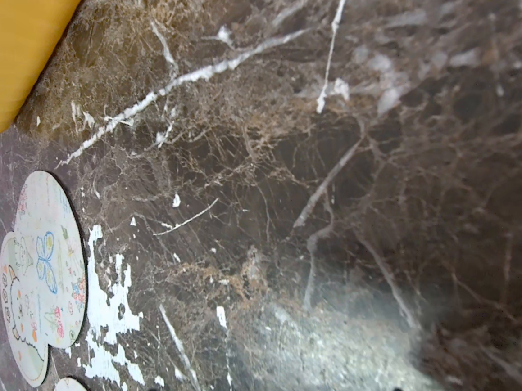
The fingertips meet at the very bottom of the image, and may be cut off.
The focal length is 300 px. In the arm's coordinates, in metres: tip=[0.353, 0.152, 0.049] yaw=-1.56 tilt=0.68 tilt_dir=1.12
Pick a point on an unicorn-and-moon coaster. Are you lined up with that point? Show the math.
Unicorn-and-moon coaster: at (44, 294)
Where the gripper would land if it went straight down: (329, 316)
Offset right in the image ~ -0.319 m
Offset up in the image ~ -0.083 m (as if seen from straight overhead; perspective puts the point's pixel above the landing spot)
Image right, in the arm's axes = (cos(yaw), sin(yaw)) = (cos(-1.56), sin(-1.56)) = (0.011, -1.000)
Image up, in the arm's axes = (-sin(yaw), cos(yaw)) = (1.000, 0.011)
Move = offset right * image right + offset up * image up = -0.319 * (0.011, -1.000) + (-0.083) * (1.000, 0.011) = (-0.087, 0.318) m
Target = tip + move = (0.353, 0.152) + (-0.087, 0.318) = (0.266, 0.470) m
Length of the move = sqrt((-0.087)**2 + 0.318**2) = 0.330 m
Lined up (within 0.02 m)? 0.330 >= 0.02, so no
